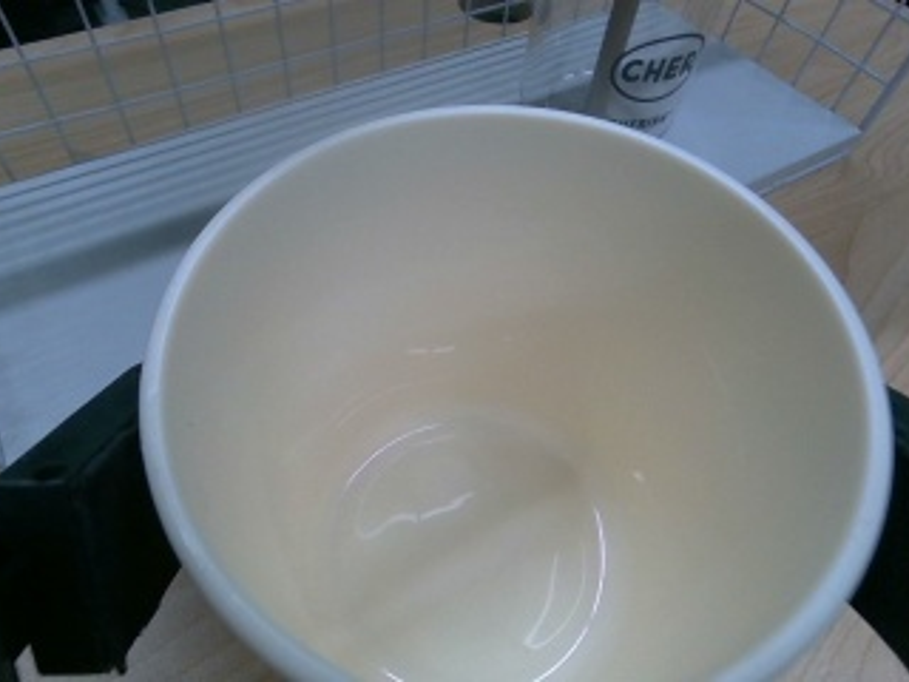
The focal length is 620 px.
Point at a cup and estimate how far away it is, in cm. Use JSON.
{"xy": [515, 399], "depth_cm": 13.9}
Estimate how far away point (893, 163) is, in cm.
31.7
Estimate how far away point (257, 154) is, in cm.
27.4
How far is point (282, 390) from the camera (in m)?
0.099
